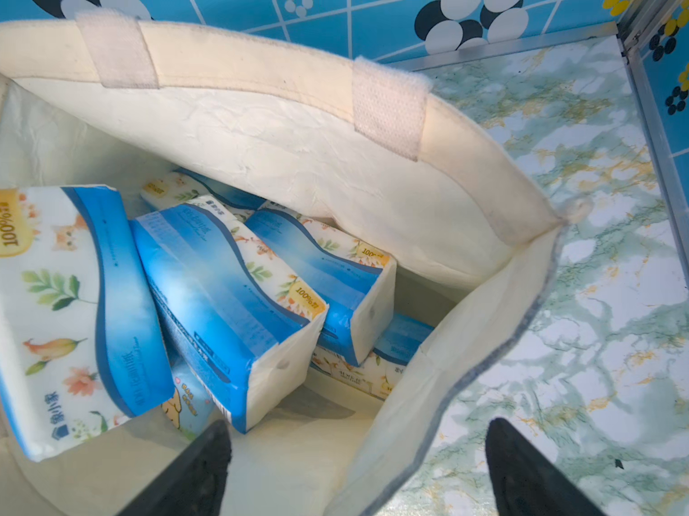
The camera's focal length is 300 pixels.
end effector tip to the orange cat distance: 0.197 m.
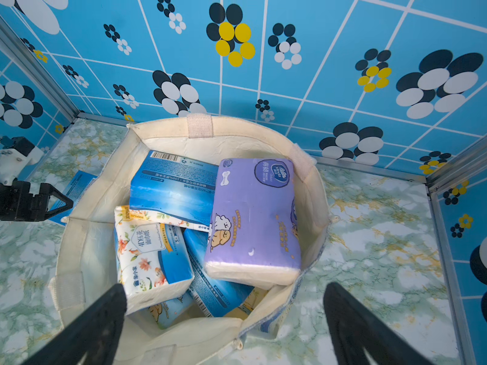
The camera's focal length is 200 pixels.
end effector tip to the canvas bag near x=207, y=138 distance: 0.247 m.
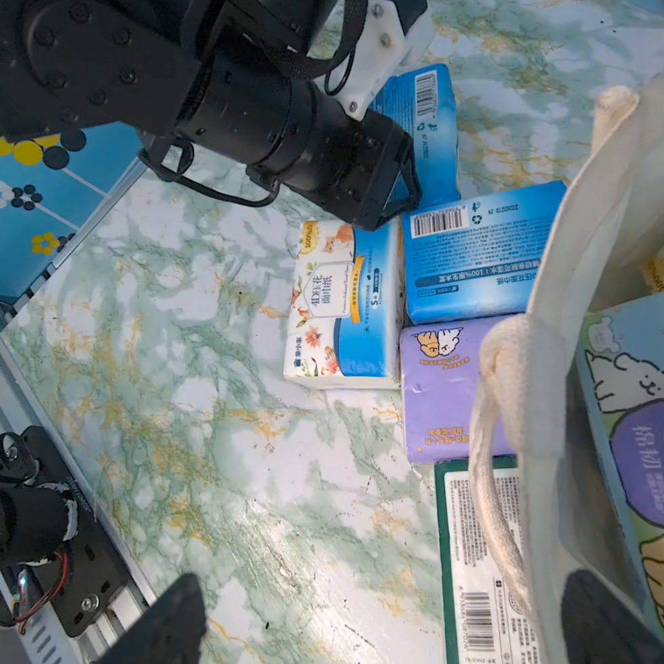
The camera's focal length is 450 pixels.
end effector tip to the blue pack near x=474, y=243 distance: 0.290 m.
